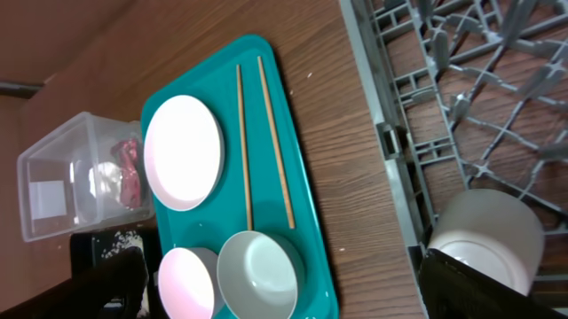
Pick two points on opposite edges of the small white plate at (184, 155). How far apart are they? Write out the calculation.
Real size ≈ 18.3 cm
Edge pixels: (183, 96), (183, 210)
Apparent size = 210 − 96 = 114 px
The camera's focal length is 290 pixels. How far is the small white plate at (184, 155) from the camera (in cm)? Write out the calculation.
Depth = focal length × real size ÷ apparent size = 290 × 18.3 ÷ 114 = 46.6 cm
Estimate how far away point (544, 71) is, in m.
0.20
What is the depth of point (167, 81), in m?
0.52
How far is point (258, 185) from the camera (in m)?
0.40
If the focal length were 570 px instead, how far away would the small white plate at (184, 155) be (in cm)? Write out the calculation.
Depth = focal length × real size ÷ apparent size = 570 × 18.3 ÷ 114 = 91.5 cm
